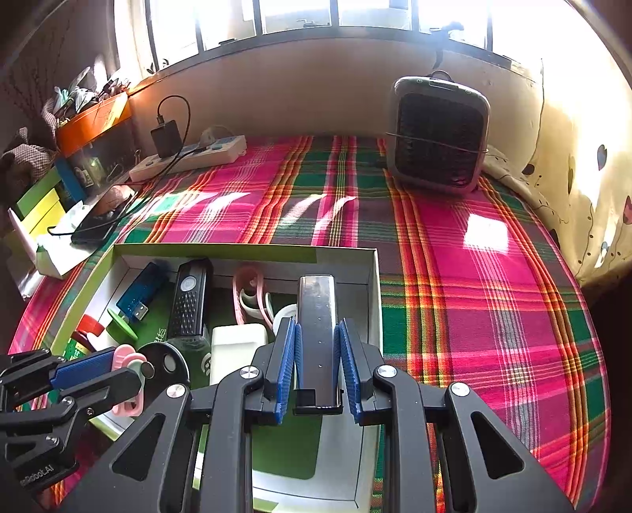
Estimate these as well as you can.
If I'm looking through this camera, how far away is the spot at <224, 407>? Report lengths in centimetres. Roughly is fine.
~6 centimetres.
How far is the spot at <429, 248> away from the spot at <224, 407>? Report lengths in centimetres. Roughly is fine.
~19 centimetres.
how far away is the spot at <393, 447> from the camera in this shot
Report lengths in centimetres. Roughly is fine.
~5 centimetres.
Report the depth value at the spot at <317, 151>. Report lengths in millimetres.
~353 millimetres.
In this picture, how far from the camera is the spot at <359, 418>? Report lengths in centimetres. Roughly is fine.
~7 centimetres.
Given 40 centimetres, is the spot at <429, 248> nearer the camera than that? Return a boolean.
True
